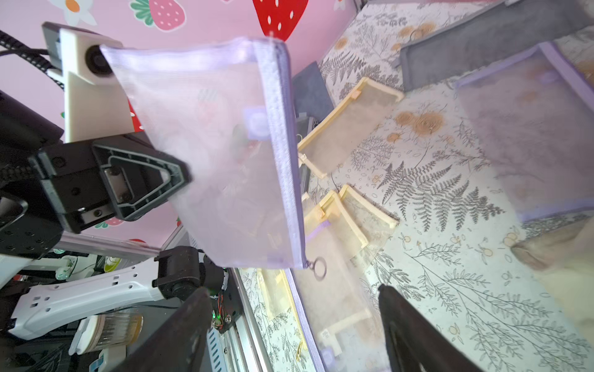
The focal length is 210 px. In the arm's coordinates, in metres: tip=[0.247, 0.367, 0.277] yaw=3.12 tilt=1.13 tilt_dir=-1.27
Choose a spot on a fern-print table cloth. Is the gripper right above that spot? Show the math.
Fern-print table cloth: at (419, 168)
Where the gripper would land: (403, 318)
Offset right in the image: about 0.076 m
Offset up in the image: about 0.194 m
Image right, in the arm's axes = (cos(yaw), sin(yaw)) = (cos(3.12), sin(3.12)) = (-1.000, 0.022)
Image up, in the arm's axes = (-sin(yaw), cos(yaw)) = (-0.022, -1.000)
Move = offset right * image right + offset up * image up = 0.076 * (-1.000, 0.022) + 0.194 * (-0.022, -1.000) = (-0.080, -0.192) m
Target = tip + move = (0.247, 0.367) + (-0.080, -0.192) = (0.167, 0.175) m
Distance to move = sqrt((-0.080)^2 + (-0.192)^2) = 0.208 m
Lined up (within 0.02 m)? 0.208 >= 0.02, so no
